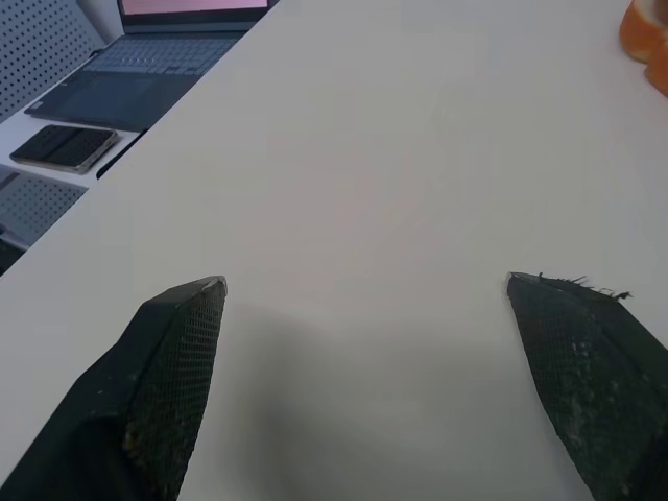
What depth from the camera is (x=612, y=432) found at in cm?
6.4

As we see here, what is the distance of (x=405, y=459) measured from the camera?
0.089m

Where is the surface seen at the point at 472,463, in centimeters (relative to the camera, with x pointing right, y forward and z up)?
(2.9, 8.5, -4.4)

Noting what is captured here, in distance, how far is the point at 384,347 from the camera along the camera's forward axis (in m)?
0.106

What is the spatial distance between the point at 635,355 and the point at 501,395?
3.6 cm

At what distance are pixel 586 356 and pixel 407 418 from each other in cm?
4.1

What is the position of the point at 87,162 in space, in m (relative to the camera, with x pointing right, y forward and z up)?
(-0.305, 0.511, 0.114)

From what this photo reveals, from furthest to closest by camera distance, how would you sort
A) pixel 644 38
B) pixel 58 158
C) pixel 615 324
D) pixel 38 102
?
pixel 38 102 → pixel 58 158 → pixel 644 38 → pixel 615 324

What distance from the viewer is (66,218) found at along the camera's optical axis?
18.4 cm

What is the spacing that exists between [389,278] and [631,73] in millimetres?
129

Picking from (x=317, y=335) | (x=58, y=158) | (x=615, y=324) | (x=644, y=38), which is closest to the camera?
(x=615, y=324)

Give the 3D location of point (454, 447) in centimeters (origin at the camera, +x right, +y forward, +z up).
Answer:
(2.6, 8.8, -4.2)

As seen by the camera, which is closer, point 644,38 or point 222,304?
point 222,304

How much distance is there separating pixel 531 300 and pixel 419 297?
3.1cm

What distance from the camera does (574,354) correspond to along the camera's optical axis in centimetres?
7.3

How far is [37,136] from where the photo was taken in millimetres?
613

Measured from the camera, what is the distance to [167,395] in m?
0.067

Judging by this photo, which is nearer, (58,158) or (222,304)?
(222,304)

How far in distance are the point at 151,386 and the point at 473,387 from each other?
0.069 m

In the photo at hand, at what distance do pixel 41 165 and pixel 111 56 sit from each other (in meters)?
0.337

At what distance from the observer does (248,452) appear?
0.093 m

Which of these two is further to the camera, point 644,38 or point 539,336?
point 644,38

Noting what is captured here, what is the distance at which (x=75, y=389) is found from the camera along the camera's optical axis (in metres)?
0.061
